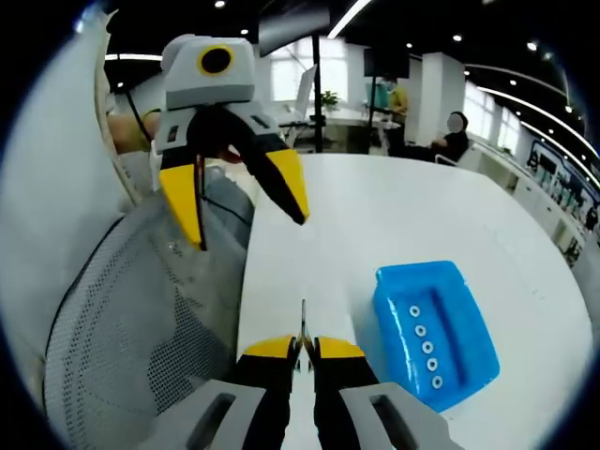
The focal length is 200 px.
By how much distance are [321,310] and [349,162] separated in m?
0.523

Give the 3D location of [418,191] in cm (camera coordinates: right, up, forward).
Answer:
(31.8, 13.2, 46.7)

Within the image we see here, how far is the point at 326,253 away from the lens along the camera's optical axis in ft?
0.992

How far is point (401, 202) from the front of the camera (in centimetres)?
42.1

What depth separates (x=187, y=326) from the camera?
0.186 metres

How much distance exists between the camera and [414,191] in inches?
18.28

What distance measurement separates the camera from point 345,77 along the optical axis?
9.400 feet

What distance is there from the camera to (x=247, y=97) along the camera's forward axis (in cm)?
13.3

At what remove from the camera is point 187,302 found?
0.199 m

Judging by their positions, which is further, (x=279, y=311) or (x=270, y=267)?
(x=270, y=267)

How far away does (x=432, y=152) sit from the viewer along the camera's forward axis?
157.0cm

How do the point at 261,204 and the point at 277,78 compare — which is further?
the point at 277,78

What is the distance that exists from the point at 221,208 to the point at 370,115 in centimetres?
151.1

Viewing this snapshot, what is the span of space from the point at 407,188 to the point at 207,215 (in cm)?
48.4

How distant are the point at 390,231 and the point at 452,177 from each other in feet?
1.759

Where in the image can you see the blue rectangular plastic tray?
(464, 324)

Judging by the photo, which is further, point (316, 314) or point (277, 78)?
point (277, 78)

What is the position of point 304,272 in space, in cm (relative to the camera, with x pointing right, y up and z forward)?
(0.2, -4.6, 27.6)
